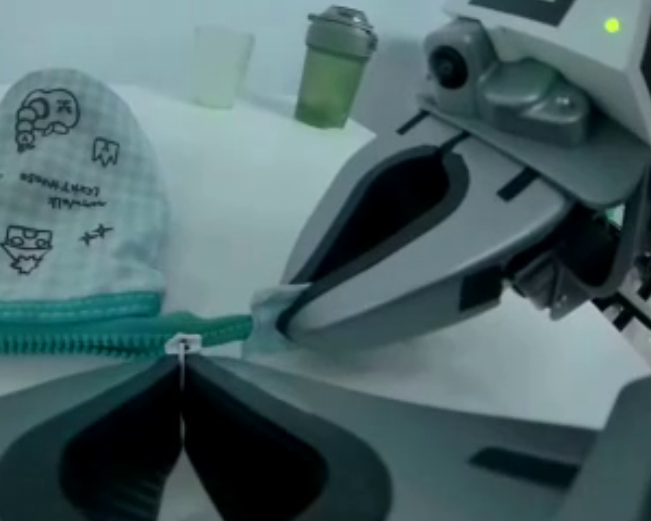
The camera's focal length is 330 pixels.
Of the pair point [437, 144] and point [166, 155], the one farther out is point [166, 155].
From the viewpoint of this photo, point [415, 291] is 10.9cm away.
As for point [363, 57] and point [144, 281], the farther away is point [363, 57].
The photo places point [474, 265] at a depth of 10.5cm.
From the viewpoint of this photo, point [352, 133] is 44.5cm away.
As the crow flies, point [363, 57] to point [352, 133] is 10.2cm.
